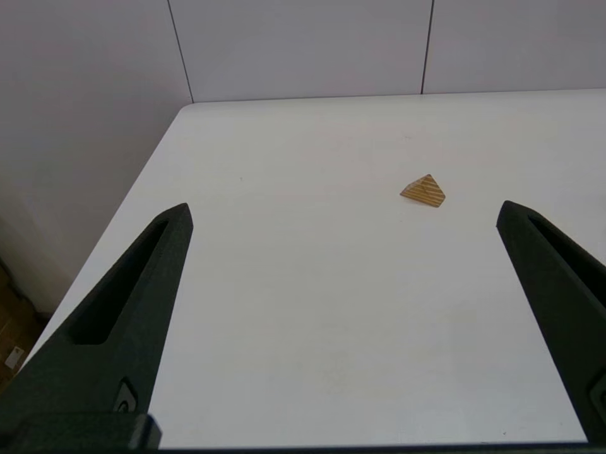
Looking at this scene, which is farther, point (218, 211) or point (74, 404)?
point (218, 211)

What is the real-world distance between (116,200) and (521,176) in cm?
78.6

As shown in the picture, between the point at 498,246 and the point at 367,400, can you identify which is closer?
the point at 367,400

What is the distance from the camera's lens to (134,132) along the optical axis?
0.783m

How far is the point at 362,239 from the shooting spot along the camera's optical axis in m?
0.428

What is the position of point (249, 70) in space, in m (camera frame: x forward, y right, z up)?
(0.695, -0.090, 0.264)

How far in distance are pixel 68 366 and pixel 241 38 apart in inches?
26.72

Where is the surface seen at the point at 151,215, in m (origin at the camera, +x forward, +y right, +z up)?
(0.480, -0.175, 0.013)

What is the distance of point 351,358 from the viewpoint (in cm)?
32.1

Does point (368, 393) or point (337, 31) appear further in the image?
point (337, 31)

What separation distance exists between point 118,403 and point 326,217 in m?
0.397

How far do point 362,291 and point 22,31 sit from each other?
0.695 meters

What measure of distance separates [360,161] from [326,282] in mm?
221

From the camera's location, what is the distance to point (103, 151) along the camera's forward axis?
0.818 m

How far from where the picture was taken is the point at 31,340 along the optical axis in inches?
49.79

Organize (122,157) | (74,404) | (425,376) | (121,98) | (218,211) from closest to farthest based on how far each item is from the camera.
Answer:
(74,404) → (425,376) → (218,211) → (121,98) → (122,157)

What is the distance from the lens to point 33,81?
0.729 metres

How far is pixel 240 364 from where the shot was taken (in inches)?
12.78

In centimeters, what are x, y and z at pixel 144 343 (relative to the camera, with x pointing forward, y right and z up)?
(8.2, -3.1, -2.3)

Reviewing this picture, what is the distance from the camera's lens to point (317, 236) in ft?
1.426

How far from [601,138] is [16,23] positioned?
907 mm

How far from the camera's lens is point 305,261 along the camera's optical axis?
16.09 inches

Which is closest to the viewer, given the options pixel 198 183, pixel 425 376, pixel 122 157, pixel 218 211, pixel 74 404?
pixel 74 404
